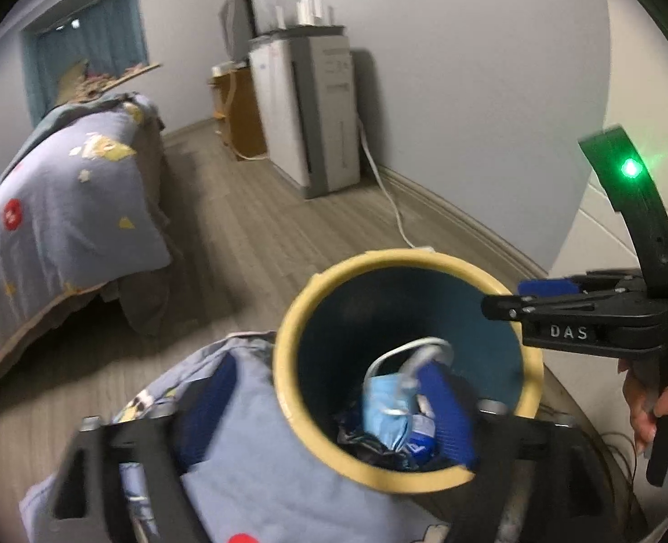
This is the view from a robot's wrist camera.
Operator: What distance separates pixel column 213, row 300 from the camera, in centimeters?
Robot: 65.8 cm
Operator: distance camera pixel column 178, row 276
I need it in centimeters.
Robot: 73.8 cm
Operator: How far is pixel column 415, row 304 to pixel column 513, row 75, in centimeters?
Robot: 52.4 cm
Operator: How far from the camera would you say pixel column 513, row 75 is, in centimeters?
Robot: 37.9 cm
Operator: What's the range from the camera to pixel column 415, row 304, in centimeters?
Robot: 36.2 cm
